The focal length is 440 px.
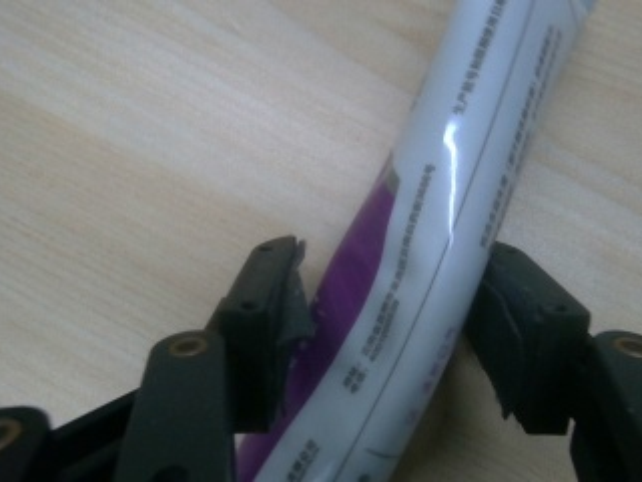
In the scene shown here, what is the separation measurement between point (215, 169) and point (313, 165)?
28mm

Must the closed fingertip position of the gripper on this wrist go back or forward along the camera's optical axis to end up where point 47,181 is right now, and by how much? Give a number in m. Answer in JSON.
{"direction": "forward", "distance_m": 0.020}

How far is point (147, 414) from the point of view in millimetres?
54

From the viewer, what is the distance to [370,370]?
7.4cm

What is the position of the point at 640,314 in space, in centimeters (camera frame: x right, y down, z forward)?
(8.1, 1.9, 10.6)

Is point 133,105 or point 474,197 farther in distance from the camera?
point 133,105

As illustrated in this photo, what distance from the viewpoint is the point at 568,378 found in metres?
0.067

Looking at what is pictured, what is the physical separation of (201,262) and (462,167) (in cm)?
7.4

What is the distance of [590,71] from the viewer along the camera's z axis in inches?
4.46

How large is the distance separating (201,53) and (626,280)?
132mm

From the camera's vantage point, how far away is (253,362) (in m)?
0.071

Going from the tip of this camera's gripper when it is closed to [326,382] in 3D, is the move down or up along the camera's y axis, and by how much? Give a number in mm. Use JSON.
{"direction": "down", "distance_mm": 18}

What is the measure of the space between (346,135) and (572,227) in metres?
0.065

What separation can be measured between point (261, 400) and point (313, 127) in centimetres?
7.7

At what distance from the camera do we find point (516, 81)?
86mm

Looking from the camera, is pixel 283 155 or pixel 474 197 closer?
pixel 474 197

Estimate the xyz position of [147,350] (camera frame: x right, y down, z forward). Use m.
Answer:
(-0.048, 0.030, 0.122)

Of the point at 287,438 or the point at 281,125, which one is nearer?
the point at 287,438

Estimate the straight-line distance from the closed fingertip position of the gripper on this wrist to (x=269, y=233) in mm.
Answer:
31

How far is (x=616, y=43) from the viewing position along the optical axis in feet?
0.371

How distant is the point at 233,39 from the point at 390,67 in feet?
0.153

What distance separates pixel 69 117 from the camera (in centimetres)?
13.3

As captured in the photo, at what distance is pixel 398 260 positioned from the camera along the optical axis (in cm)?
8.8

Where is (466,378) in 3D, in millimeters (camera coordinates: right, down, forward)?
(37, 35, 110)

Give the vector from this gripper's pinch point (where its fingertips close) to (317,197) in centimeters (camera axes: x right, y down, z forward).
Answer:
(-1.5, -1.8, 0.8)
